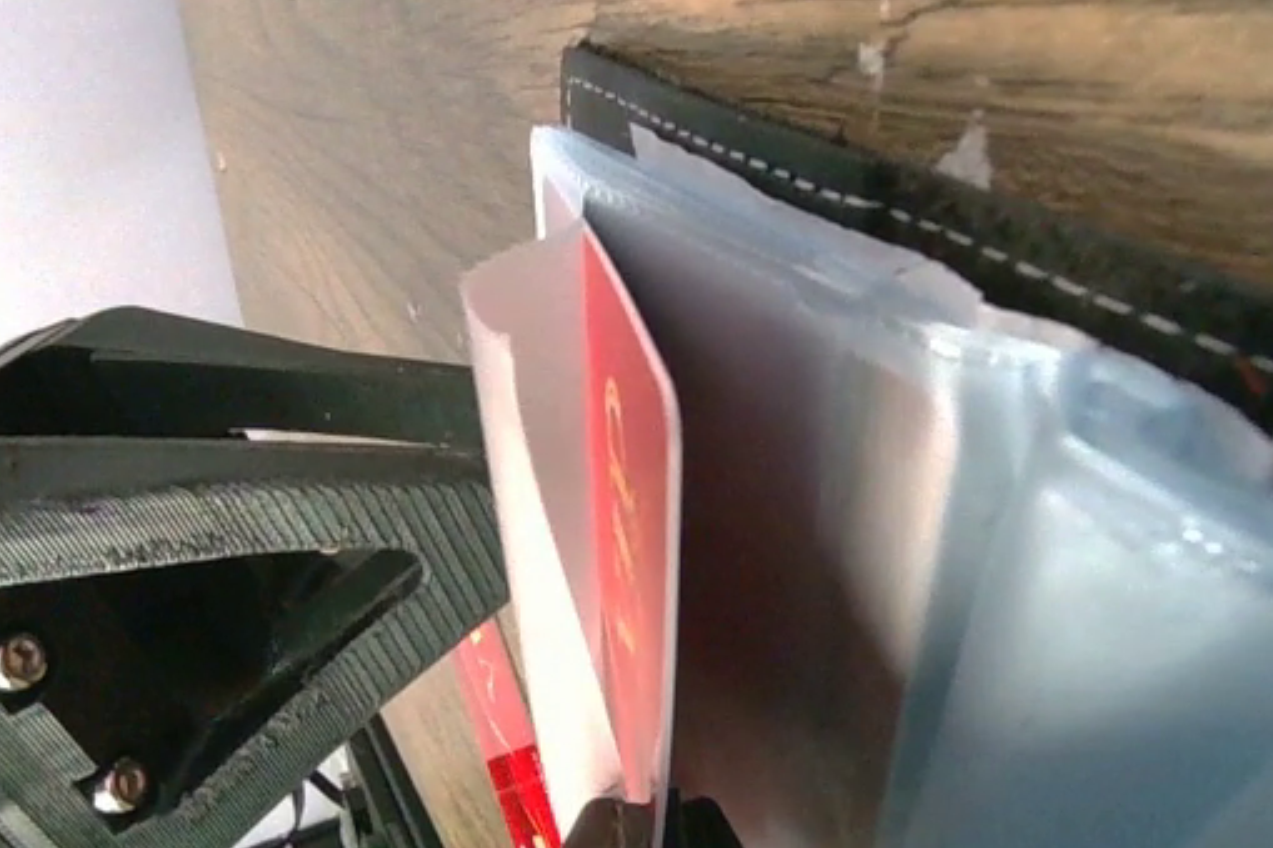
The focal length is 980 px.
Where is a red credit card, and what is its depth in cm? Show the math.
Pixel: (631, 408)
Endpoints: (627, 292), (652, 799)
Size in the image = √((652 - 627)² + (799 - 292)²) = 508 px
True size ≈ 4.3 cm
Depth = focal length · true size / size in the image = 980 · 4.3 / 508 = 8.3 cm
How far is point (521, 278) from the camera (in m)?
0.091
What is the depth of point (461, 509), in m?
0.114
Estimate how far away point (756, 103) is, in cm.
8.6
